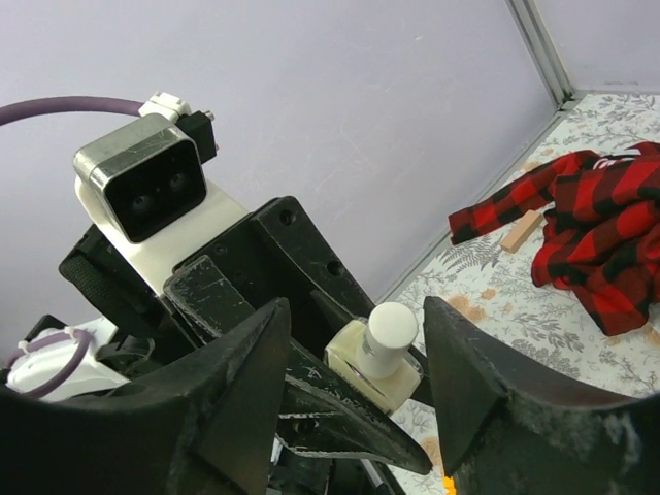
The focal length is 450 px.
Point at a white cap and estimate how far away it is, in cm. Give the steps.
Pixel: (391, 329)
Edges: (365, 331), (407, 351)
Size in the image = sqrt((407 - 365)^2 + (351 - 331)^2) = 47 px
True size ≈ 1.4 cm
Depth = focal length * true size / size in the image = 450 * 1.4 / 47 = 13.4 cm
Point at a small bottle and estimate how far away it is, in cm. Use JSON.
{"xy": [367, 355], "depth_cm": 15.1}
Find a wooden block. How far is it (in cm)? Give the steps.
Pixel: (531, 221)
Edges: (504, 250), (538, 213)
Size in the image = sqrt((538 - 504)^2 + (250 - 213)^2) = 50 px
True size ≈ 7.9 cm
Depth = focal length * true size / size in the image = 450 * 7.9 / 50 = 71.1 cm
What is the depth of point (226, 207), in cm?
21.2
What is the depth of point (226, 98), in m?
0.658
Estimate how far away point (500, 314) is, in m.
0.630
